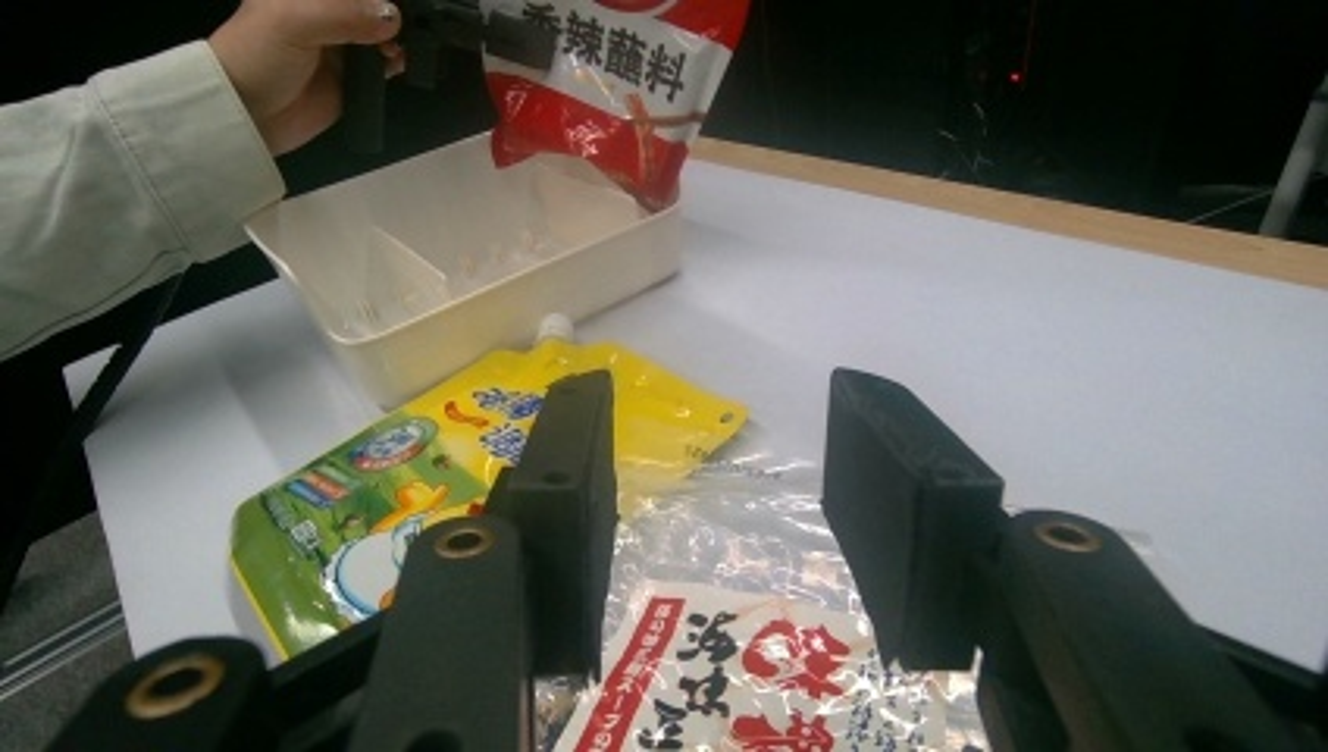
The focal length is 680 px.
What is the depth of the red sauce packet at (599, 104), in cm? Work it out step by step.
Physical size ≈ 13.6 cm
Opposite edges: (496, 104), (709, 104)
Apparent size = 709 - 496 = 213 px
Distance = focal length · physical size / apparent size = 680 · 13.6 / 213 = 43.4 cm
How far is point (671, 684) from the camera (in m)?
0.198
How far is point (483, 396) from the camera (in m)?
0.344
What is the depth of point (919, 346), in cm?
35.0
